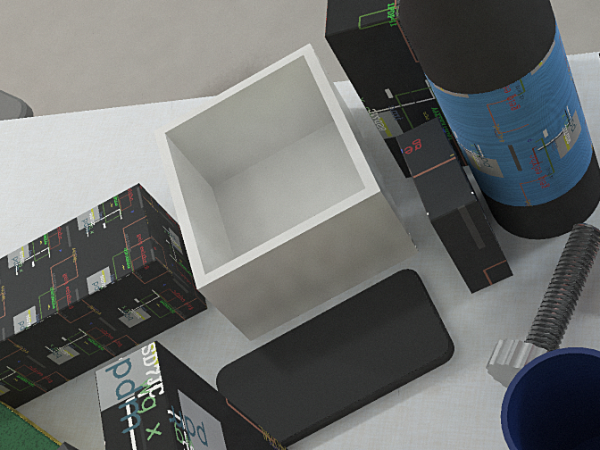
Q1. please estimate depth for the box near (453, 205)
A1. Approximately 54.5 centimeters.

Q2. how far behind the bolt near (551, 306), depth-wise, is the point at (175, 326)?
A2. I'd say 15.5 centimeters.

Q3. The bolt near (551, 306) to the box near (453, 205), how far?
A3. Looks like 8.2 centimeters.

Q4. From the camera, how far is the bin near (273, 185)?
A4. I'd estimate 73.3 centimeters.

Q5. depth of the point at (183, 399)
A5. Approximately 46.8 centimeters.

